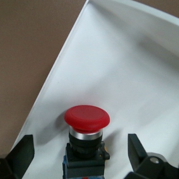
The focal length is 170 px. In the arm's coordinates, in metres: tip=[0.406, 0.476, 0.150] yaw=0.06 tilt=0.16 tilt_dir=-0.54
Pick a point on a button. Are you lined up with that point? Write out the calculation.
Button: at (86, 138)
Where the gripper would land: (80, 137)
Error right in the image ≈ 0.004 m
Error up in the image ≈ 0.012 m
Image right, in the arm's axes = (cos(yaw), sin(yaw)) = (cos(0.06), sin(0.06)) = (0.998, 0.060)
Image up, in the arm's axes = (-sin(yaw), cos(yaw)) = (-0.060, 0.998)
Move = error right × image right + error up × image up = 0.004 × (0.998, 0.060) + 0.012 × (-0.060, 0.998) = (0.003, 0.012) m
New position = tip + move = (0.406, 0.476) + (0.003, 0.012) = (0.409, 0.488) m
Distance to move = √(0.003² + 0.012²) = 0.012 m
Lined up (within 0.02 m)? 0.012 < 0.02, so yes
